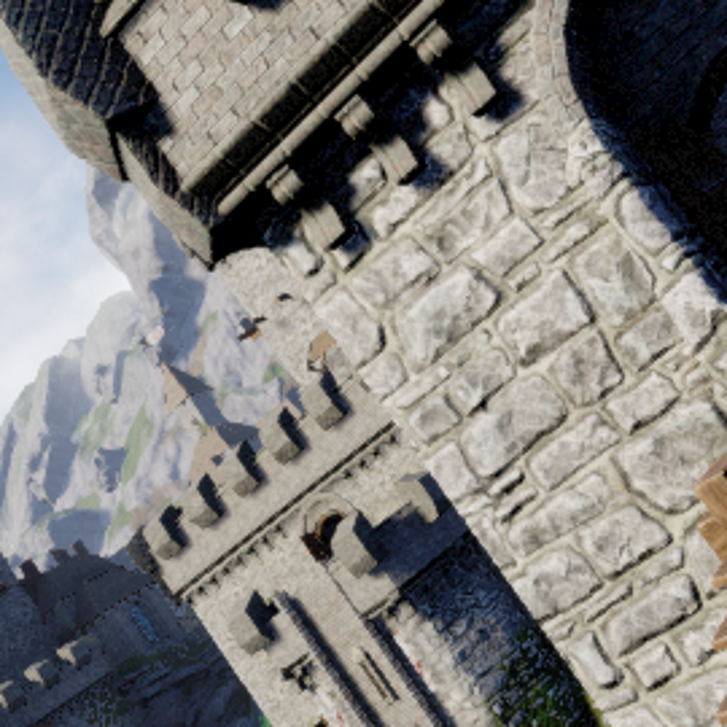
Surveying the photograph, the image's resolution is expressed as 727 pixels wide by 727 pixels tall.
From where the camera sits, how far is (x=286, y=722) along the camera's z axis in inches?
1829

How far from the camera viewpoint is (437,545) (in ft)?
124

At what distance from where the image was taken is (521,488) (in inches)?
325

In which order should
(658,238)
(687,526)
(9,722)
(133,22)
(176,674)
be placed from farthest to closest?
(176,674) > (9,722) > (133,22) > (687,526) > (658,238)

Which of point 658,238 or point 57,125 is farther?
point 57,125

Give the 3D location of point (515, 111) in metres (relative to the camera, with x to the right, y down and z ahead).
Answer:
(1.38, -2.29, 7.56)

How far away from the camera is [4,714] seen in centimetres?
7218

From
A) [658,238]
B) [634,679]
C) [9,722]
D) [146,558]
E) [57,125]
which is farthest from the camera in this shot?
[9,722]

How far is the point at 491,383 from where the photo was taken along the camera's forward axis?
8.21 metres

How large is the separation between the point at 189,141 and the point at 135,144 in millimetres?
547

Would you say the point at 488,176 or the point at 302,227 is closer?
the point at 488,176

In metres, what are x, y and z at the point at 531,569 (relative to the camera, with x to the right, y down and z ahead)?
(1.66, 1.98, 8.37)

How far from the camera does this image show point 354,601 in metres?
38.2

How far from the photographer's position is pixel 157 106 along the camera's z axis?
29.1 feet

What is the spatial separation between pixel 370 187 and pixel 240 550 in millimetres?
38906

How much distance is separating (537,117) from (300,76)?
2197 millimetres

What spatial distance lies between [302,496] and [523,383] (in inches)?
1404

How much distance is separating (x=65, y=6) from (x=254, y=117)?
229cm

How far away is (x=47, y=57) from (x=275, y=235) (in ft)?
8.64

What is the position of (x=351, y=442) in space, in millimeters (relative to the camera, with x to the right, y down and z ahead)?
(-245, 3523, 40995)

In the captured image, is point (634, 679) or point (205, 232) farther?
point (205, 232)

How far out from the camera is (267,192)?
8.80 m

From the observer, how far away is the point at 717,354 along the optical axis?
688 cm
